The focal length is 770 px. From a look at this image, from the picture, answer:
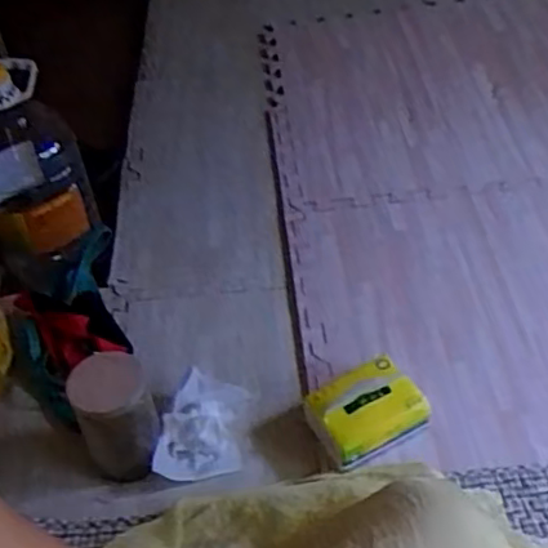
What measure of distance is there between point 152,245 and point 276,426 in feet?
1.437

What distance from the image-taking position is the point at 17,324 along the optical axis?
1008mm

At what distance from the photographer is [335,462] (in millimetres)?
861

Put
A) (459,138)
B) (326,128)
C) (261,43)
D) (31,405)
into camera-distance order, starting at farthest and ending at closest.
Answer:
(261,43)
(326,128)
(459,138)
(31,405)

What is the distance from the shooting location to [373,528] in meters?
0.581

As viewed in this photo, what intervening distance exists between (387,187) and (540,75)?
17.50 inches

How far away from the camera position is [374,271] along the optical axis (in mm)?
1090

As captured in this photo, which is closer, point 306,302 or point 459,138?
point 306,302

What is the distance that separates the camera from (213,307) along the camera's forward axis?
3.567 ft

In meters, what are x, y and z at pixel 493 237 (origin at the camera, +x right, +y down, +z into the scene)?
(0.327, -0.054, 1.147)

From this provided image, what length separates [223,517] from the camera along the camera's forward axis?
2.705 ft

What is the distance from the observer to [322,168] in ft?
4.180

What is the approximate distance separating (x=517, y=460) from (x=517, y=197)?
0.469 m

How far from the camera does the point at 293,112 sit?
56.17 inches

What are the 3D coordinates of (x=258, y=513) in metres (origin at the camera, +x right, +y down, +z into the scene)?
(-0.016, 0.255, 0.817)

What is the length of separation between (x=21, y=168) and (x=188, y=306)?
0.302 m

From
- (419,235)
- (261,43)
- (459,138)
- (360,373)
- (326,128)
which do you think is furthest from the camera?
(261,43)

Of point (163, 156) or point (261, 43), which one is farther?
point (261, 43)

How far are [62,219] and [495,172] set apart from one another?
0.667 meters

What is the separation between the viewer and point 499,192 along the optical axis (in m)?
1.196

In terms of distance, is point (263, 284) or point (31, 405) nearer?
point (31, 405)

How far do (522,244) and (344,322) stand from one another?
315mm

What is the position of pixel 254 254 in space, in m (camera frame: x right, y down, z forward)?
(-0.029, -0.029, 1.163)
